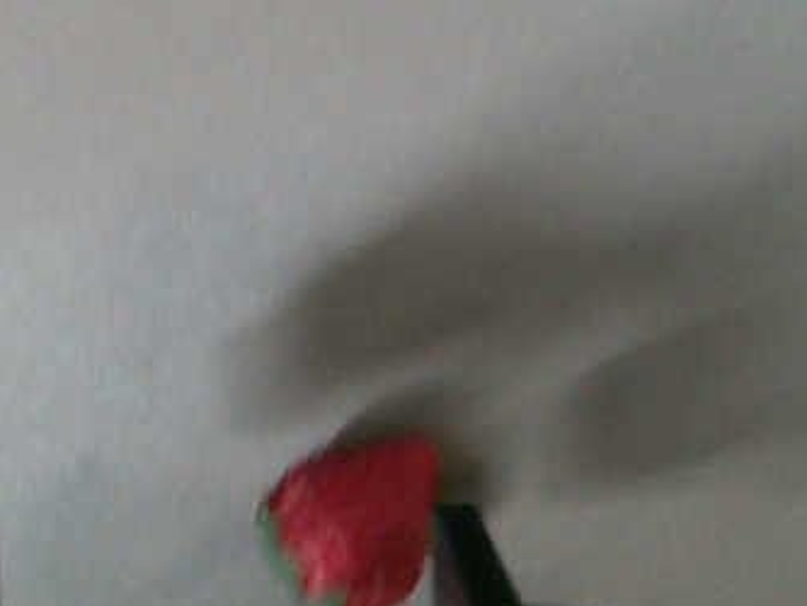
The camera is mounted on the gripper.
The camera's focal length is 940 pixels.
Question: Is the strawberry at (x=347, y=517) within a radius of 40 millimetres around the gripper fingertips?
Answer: yes

